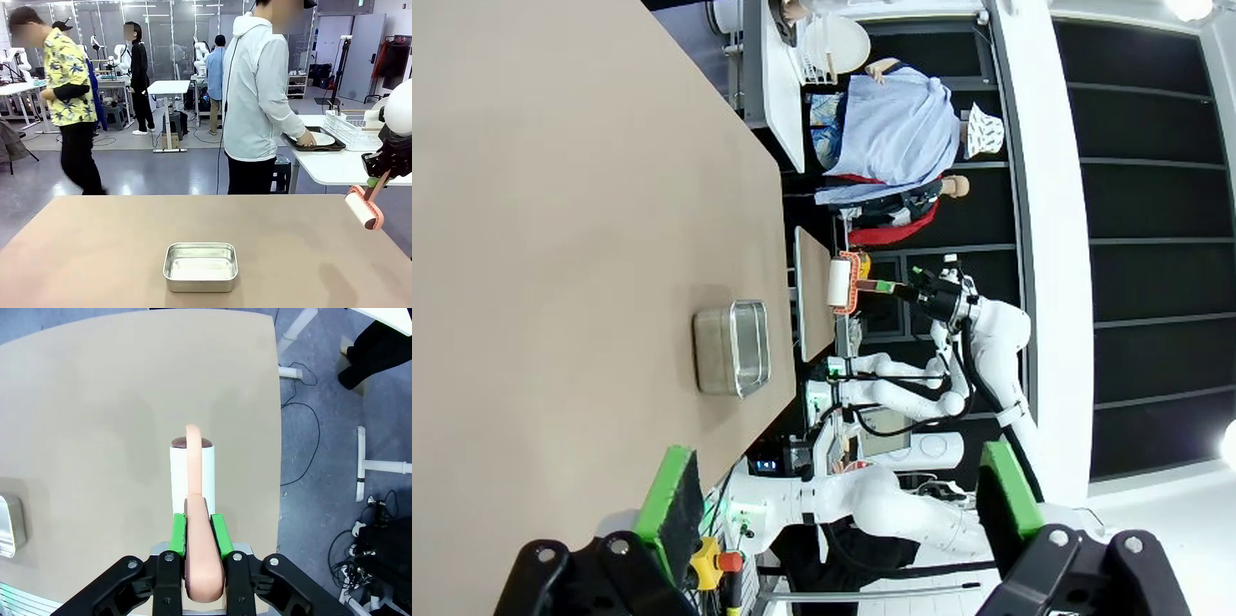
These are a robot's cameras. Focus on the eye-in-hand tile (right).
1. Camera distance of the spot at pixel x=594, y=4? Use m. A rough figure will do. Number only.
0.38
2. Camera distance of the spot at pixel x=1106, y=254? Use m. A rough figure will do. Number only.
4.25
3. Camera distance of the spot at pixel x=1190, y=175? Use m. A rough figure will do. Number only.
4.04
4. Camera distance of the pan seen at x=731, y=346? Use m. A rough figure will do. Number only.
0.60
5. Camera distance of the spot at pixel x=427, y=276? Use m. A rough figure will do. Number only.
0.22
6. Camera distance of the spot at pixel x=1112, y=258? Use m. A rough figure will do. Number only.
4.24
